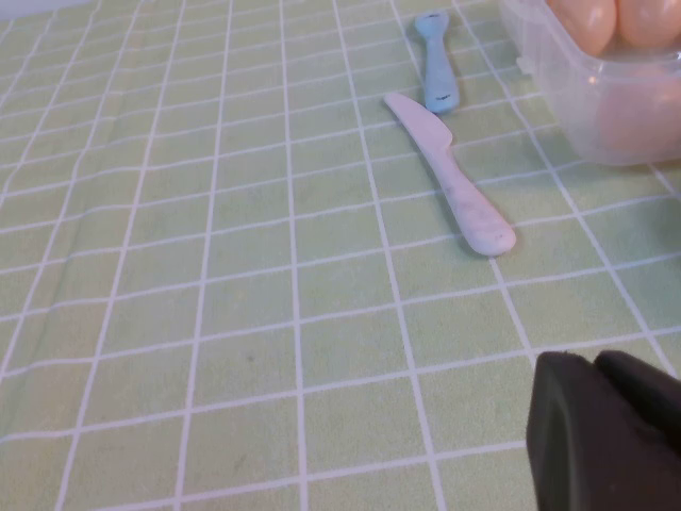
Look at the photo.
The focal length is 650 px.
How far is pixel [294, 290] from where the picture was taken?
(1) 32.0 cm
(2) 22.1 cm

1

How far is pixel [367, 325] from where the picture was taken?
(1) 17.9 cm
(2) 29.5 cm
(3) 10.9 cm

2

How far is pixel [34, 67] from where the picture was taken?
(1) 59.0 cm
(2) 84.6 cm

1

How far is pixel [100, 346] from where the picture was taken?
(1) 31.4 cm
(2) 85.2 cm
(3) 19.1 cm
(4) 51.8 cm

1

How far is pixel [76, 163] from where the picture was taken?
(1) 45.0 cm
(2) 89.1 cm
(3) 176.4 cm

1

How far is pixel [206, 121] from where the picture was taken?
(1) 67.5 cm
(2) 46.2 cm

2

